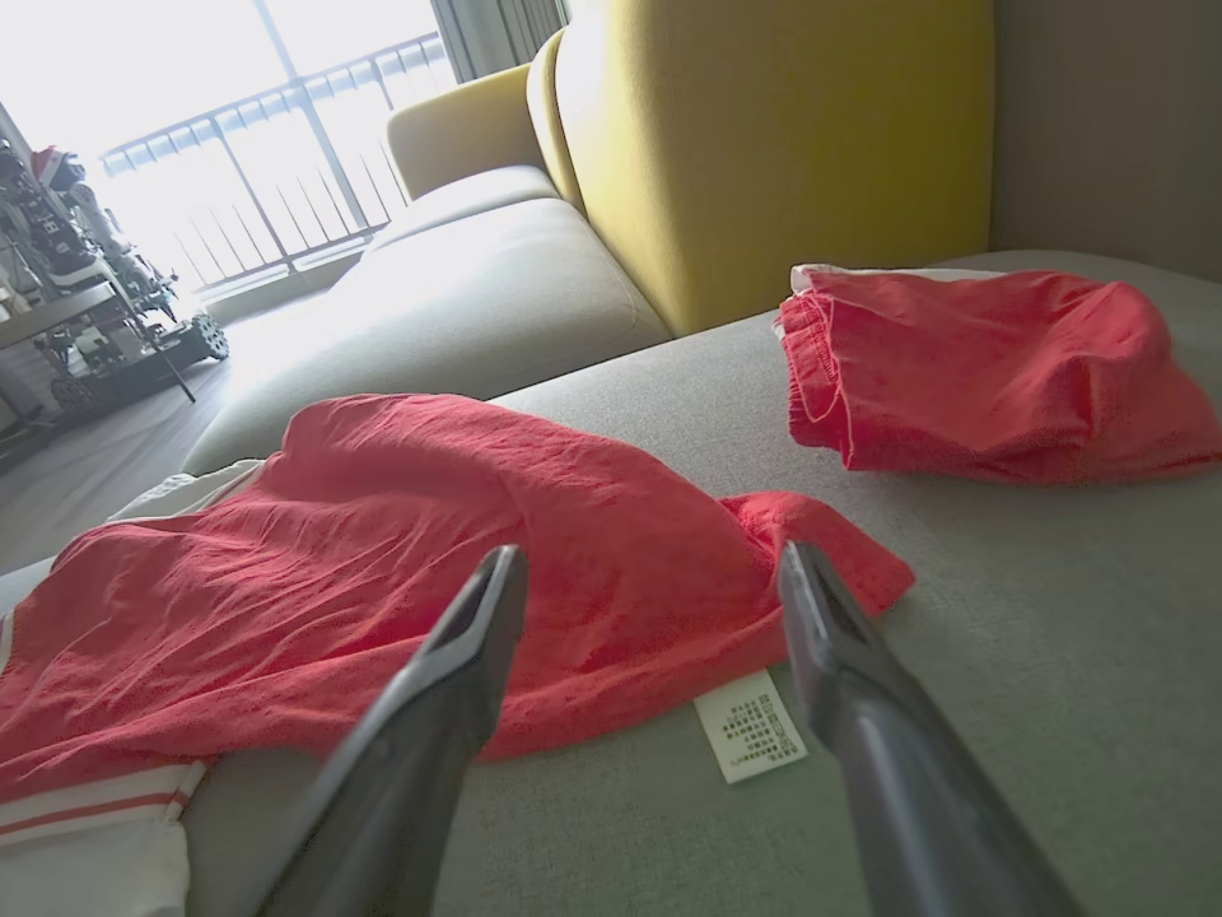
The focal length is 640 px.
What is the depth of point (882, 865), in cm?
6.4
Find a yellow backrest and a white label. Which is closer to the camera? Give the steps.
Yellow backrest: at (774, 122), depth ≈ 49.9 cm
White label: at (746, 721), depth ≈ 19.0 cm
Comparison: 19.0 < 49.9
Closer: white label
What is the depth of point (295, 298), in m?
3.101
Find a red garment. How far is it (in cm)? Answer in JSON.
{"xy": [1006, 380], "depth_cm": 24.2}
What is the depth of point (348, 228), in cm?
315.0
